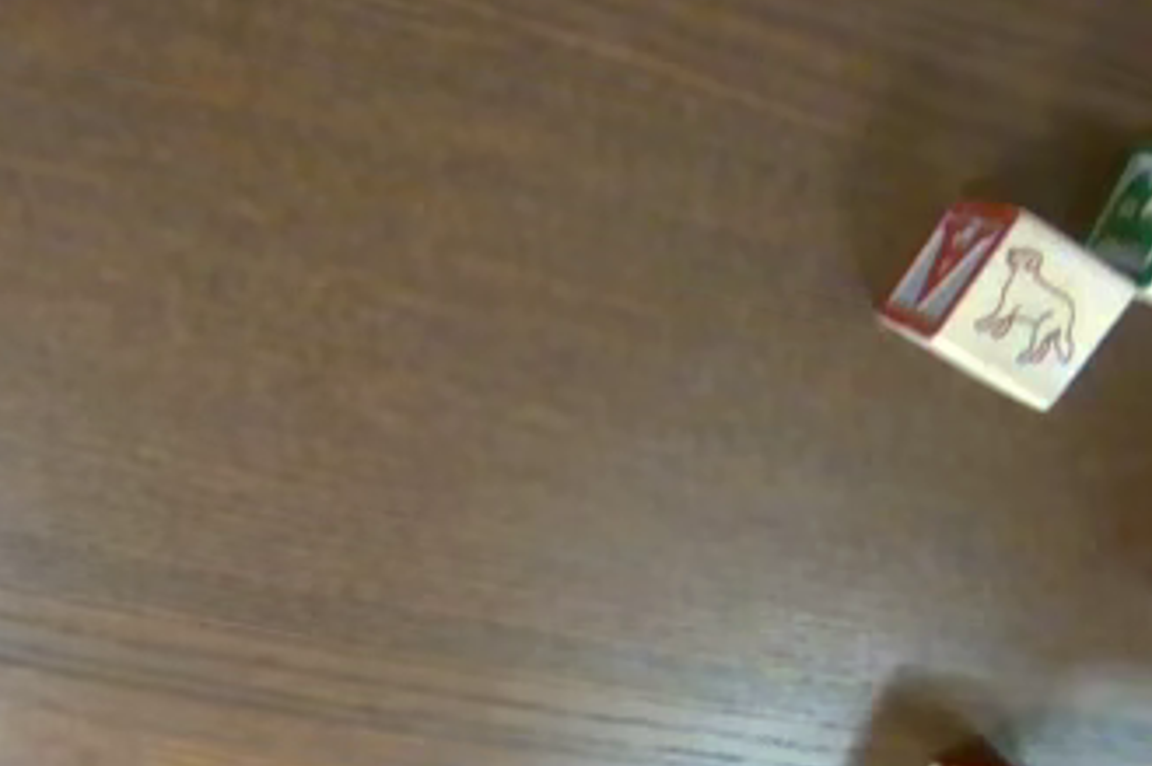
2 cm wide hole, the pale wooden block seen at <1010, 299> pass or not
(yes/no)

no

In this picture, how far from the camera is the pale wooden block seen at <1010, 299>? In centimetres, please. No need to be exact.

In camera coordinates, the pale wooden block seen at <1010, 299> has a depth of 22 cm.

